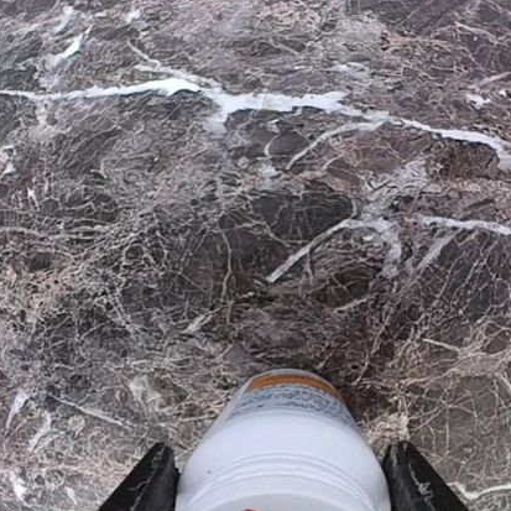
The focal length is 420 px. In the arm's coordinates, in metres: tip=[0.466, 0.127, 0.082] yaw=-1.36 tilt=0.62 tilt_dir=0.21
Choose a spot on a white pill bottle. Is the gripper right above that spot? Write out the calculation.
White pill bottle: at (285, 455)
Spot straight below the gripper: (282, 464)
Gap right in the picture ≈ 0.001 m
Gap up in the picture ≈ 0.006 m
Picture right, in the arm's axes = (cos(yaw), sin(yaw)) = (cos(-1.36), sin(-1.36)) = (0.209, -0.978)
Picture up, in the arm's axes = (-sin(yaw), cos(yaw)) = (0.978, 0.209)
Move = gap right × picture right + gap up × picture up = 0.001 × (0.209, -0.978) + 0.006 × (0.978, 0.209) = (0.006, 0.000) m
Target = tip + move = (0.466, 0.127) + (0.006, 0.000) = (0.472, 0.127) m
Length of the move = √(0.006² + 0.000²) = 0.006 m
Lined up (within 0.02 m)? 0.006 < 0.02, so yes
